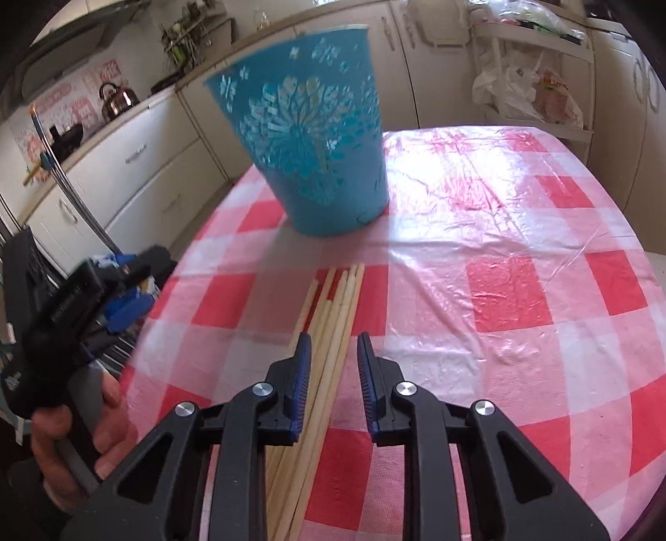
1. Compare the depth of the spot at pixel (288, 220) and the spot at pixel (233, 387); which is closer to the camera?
spot at pixel (233, 387)
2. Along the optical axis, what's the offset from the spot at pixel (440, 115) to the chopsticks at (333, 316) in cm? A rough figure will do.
-60
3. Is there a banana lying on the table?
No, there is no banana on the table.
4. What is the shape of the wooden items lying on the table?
They are long, thin and straight, like sticks.
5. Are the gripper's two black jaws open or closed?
They are open
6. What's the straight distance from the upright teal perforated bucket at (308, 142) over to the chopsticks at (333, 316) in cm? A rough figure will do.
12
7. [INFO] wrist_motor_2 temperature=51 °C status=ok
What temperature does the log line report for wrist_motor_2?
51 °C
